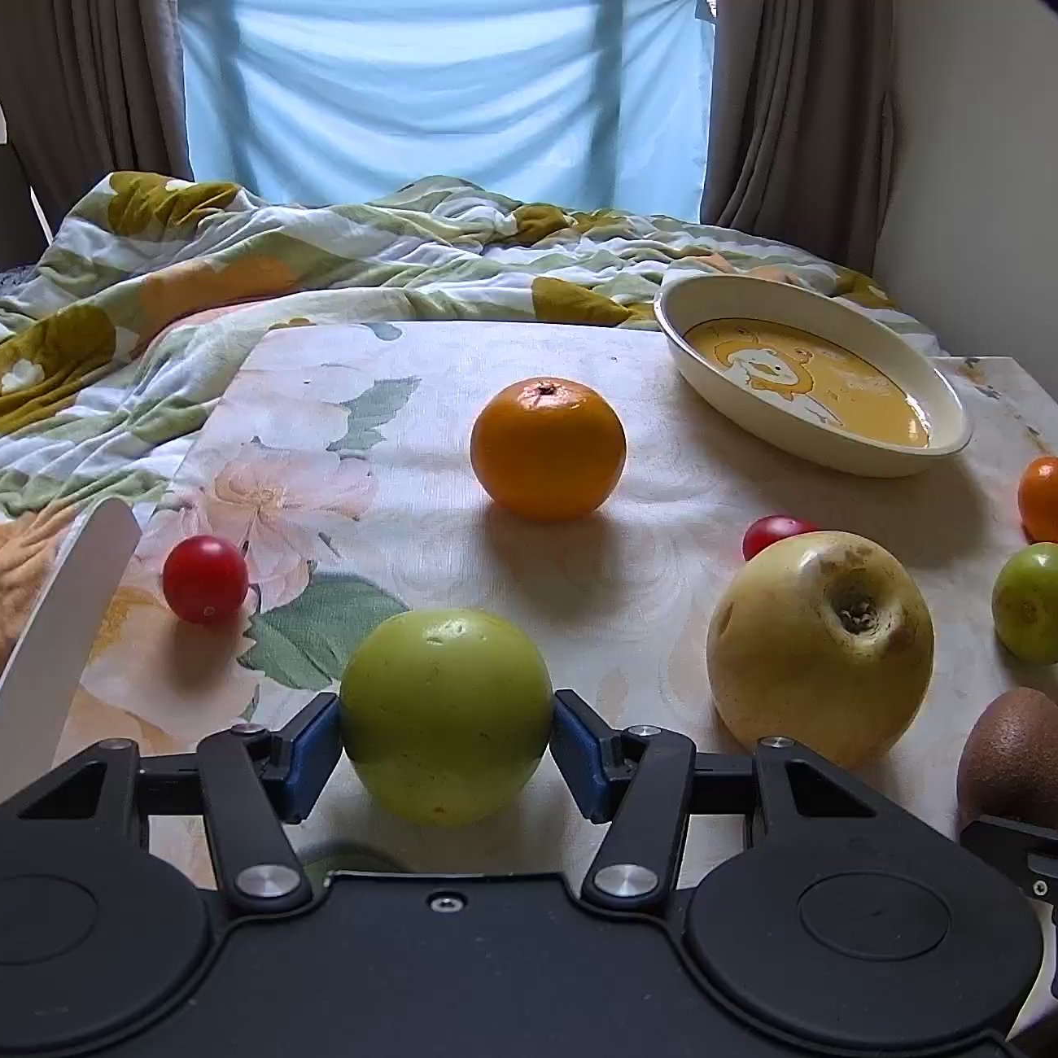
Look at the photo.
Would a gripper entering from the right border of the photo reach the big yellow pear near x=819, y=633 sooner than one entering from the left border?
yes
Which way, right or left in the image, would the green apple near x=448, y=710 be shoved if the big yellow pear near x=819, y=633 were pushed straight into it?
left
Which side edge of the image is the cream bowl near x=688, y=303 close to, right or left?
right
